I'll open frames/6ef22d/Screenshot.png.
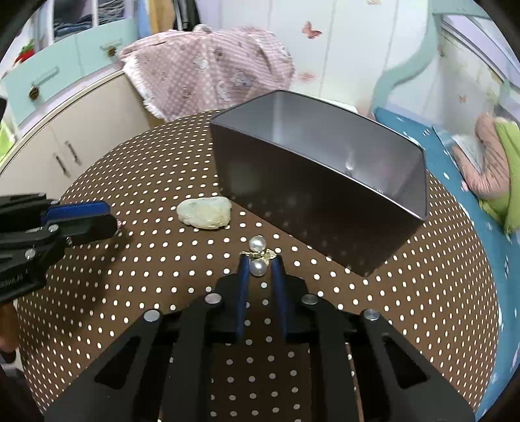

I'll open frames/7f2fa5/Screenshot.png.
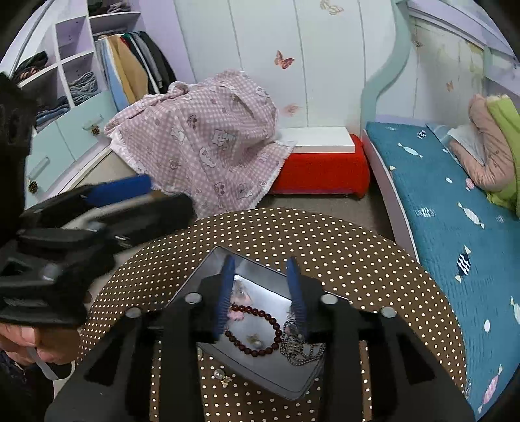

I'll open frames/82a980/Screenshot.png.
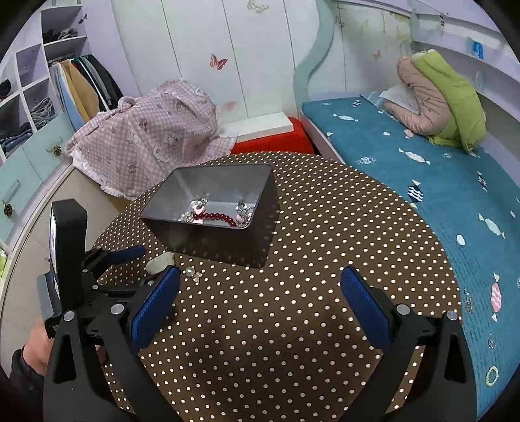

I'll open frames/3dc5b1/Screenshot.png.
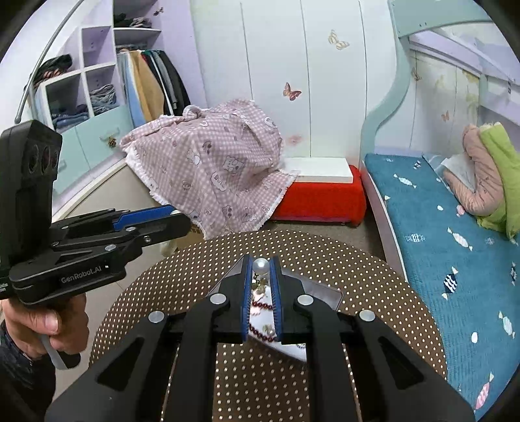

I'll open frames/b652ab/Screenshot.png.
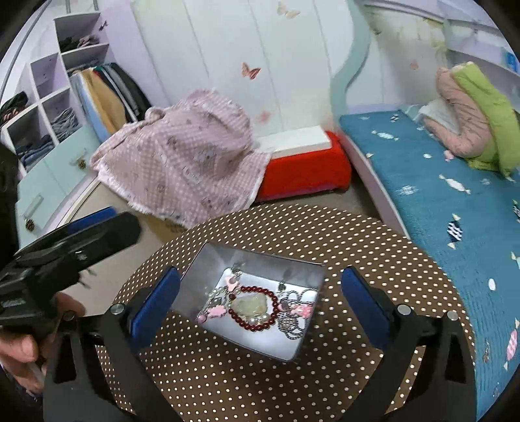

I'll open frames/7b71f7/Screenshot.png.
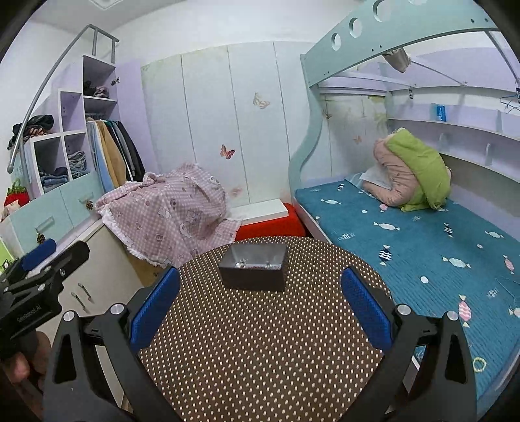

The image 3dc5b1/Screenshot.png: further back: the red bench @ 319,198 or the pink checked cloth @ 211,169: The red bench
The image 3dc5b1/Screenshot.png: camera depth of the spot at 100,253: 7.6cm
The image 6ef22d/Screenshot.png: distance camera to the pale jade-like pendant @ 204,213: 14.8cm
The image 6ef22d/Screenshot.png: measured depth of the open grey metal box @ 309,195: 10.9cm
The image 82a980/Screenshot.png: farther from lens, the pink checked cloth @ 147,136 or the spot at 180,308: The pink checked cloth @ 147,136
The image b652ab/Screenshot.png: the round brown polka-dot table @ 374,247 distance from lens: 23.5cm
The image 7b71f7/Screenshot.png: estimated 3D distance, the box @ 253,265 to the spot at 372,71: 212.5cm
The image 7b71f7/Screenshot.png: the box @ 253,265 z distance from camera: 40.6cm
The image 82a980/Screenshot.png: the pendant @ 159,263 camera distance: 22.6cm
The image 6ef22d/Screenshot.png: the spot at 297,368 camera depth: 8.8cm
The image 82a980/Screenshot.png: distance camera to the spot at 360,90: 124.2cm
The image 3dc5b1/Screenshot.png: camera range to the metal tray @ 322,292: 21.3cm
